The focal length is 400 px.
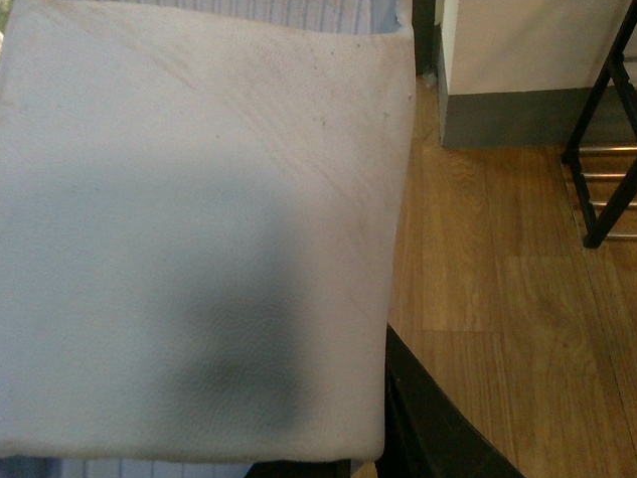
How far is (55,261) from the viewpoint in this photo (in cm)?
6.2

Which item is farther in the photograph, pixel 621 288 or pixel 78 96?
pixel 621 288

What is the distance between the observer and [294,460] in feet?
0.18

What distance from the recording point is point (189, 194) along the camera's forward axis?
64 millimetres

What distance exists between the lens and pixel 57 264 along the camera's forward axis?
0.203ft

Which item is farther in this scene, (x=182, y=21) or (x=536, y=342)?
(x=536, y=342)

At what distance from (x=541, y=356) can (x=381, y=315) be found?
21.62 inches

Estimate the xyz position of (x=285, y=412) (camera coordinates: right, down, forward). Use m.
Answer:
(-0.005, 0.027, 0.063)

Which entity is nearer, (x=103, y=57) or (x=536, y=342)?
(x=103, y=57)

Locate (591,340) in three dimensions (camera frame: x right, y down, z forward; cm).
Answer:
(35.9, 13.4, 52.1)

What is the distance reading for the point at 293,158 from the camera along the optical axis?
0.216 feet

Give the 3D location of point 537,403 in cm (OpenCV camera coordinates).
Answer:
(27.2, 20.3, 49.0)

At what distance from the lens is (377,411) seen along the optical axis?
6.7cm

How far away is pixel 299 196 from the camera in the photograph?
65 mm

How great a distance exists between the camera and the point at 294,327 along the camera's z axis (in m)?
0.06

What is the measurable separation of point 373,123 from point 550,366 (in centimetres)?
56.0

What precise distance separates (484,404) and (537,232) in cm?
27.9

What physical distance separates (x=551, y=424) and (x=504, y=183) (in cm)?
37.7

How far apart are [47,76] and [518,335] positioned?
593mm

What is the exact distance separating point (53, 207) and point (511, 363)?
1.878 ft

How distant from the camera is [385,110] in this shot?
7.2 cm
